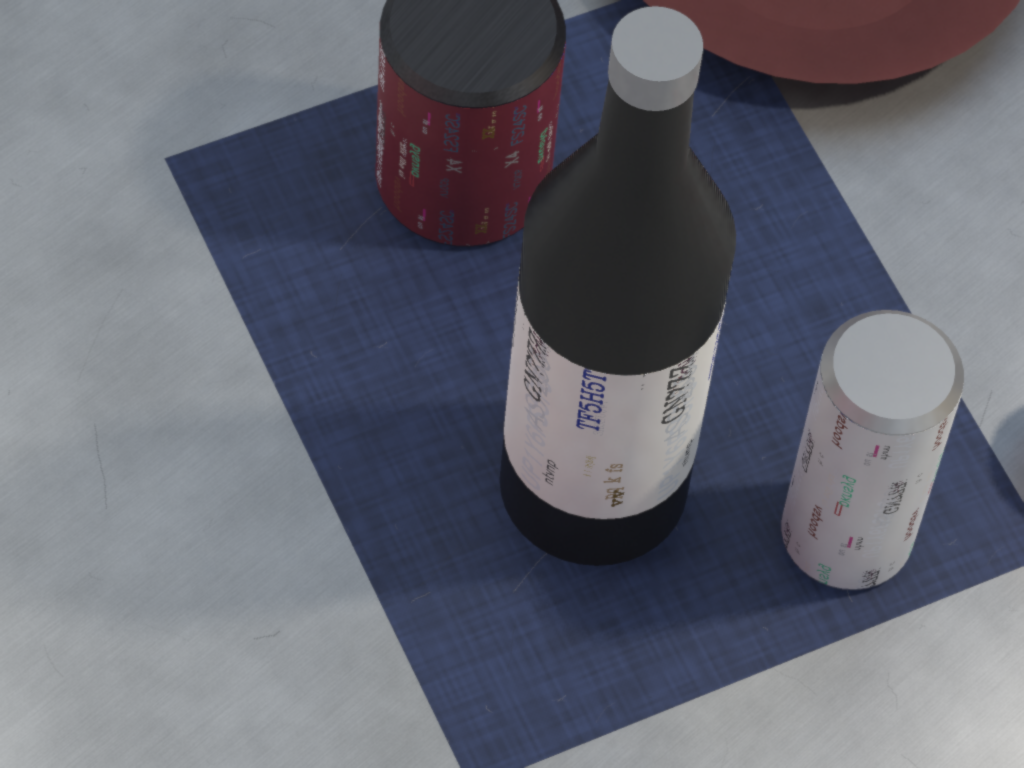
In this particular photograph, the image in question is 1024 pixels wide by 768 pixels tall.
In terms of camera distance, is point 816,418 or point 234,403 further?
point 234,403

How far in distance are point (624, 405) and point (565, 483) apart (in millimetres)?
69

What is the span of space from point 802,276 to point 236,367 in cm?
23.9

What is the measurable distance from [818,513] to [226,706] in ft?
0.787

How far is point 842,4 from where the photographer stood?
1.529 meters

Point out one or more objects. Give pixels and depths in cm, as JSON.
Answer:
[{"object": "can", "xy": [871, 448], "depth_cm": 128.8}]

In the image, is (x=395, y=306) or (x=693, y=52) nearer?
(x=693, y=52)

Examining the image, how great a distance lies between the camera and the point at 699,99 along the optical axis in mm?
1505

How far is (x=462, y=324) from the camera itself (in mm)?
1443

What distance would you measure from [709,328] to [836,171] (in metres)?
0.248

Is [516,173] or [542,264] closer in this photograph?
[542,264]

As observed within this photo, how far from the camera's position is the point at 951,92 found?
59.59 inches

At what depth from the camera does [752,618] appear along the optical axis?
54.38 inches

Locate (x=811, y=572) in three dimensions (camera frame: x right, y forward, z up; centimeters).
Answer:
(11.8, 138.3, -7.4)

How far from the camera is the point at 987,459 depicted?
1423 mm

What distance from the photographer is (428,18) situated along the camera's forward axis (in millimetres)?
1384

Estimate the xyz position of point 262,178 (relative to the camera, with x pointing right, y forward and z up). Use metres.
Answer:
(-0.105, 1.474, 0.086)

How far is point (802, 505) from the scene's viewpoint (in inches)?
53.34
